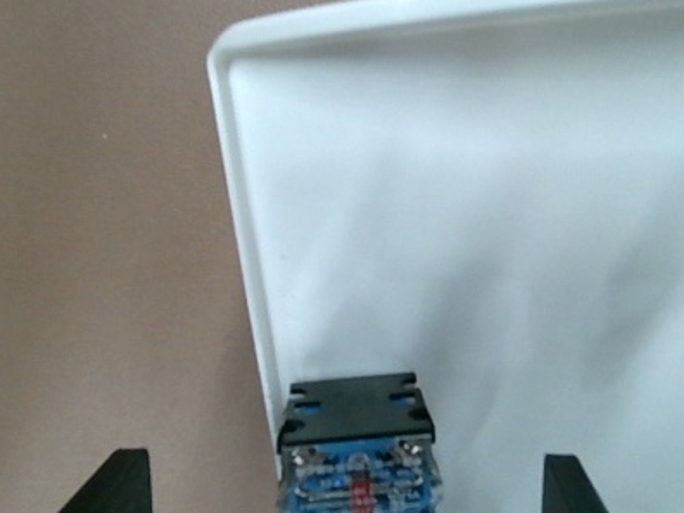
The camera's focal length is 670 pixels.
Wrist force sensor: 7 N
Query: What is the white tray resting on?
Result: It seems to be resting on a plain brown surface.
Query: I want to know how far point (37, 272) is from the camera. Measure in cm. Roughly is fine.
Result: Roughly 26 centimetres.
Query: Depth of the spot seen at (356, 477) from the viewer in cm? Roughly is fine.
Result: Maybe 15 centimetres.
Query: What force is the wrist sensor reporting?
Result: 7 N.
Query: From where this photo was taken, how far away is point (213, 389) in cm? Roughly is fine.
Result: I'd say 27 centimetres.
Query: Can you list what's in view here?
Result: A white tray, a black-topped electrical-looking part, a brown surface and dark gripper fingertips.
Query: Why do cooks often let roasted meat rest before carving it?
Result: Resting helps the meat hold on to more of its juices when it's cut.
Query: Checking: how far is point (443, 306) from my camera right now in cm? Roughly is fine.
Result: Close to 17 centimetres.
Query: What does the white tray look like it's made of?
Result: It looks like smooth white plastic.
